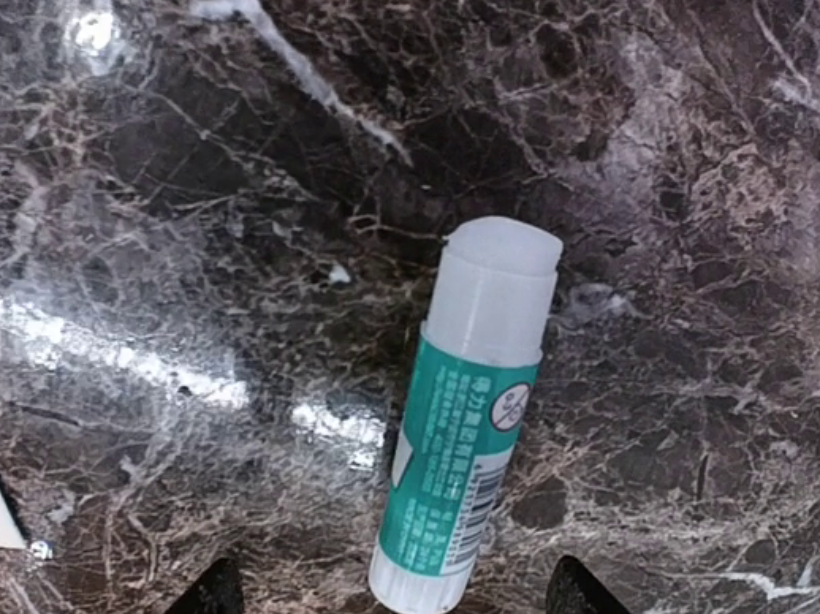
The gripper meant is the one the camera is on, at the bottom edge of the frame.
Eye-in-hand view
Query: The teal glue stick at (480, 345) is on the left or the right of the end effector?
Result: Right
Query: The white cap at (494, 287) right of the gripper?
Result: Yes
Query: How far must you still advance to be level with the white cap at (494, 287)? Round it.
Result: Around 0.02 meters
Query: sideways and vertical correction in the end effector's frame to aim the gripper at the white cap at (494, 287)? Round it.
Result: Right by 0.02 meters; up by 0.05 meters
